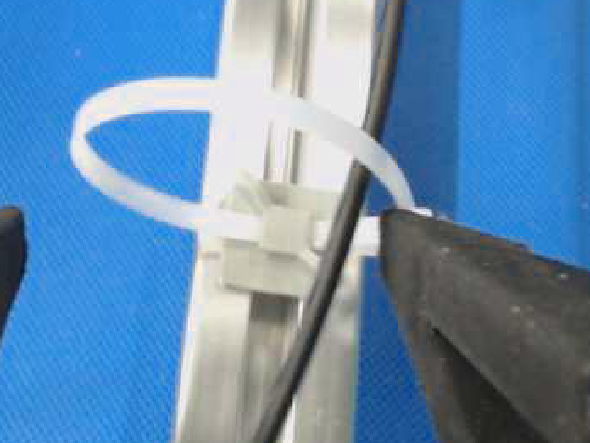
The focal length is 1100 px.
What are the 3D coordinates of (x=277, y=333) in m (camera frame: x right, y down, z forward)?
(-0.003, 0.019, 0.187)

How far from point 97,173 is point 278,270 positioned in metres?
0.035

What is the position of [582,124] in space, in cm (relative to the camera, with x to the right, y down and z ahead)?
(6.0, -2.0, 23.5)

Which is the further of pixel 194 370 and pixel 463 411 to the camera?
pixel 194 370

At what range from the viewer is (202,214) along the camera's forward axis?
18.1 centimetres

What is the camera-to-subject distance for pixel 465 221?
0.224 meters

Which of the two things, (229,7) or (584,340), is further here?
(229,7)

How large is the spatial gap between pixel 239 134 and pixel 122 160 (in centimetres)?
3.7

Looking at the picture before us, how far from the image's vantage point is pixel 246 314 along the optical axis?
0.182 meters

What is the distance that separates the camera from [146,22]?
0.769 ft

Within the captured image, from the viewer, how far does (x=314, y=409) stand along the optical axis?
0.586 ft

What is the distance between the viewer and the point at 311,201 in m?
0.188

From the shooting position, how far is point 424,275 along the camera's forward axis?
0.146 m

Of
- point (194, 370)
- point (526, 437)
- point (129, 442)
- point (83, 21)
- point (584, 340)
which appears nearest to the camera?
point (584, 340)

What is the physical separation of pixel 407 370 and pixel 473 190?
41 mm

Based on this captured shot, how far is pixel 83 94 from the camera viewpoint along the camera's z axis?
8.92 inches

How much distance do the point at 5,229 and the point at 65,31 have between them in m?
0.099

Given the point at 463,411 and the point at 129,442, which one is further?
the point at 129,442

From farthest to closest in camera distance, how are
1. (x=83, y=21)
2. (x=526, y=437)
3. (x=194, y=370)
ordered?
1. (x=83, y=21)
2. (x=194, y=370)
3. (x=526, y=437)

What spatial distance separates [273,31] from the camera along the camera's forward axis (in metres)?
0.205

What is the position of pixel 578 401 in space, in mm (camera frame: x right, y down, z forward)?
(25, 16, 99)
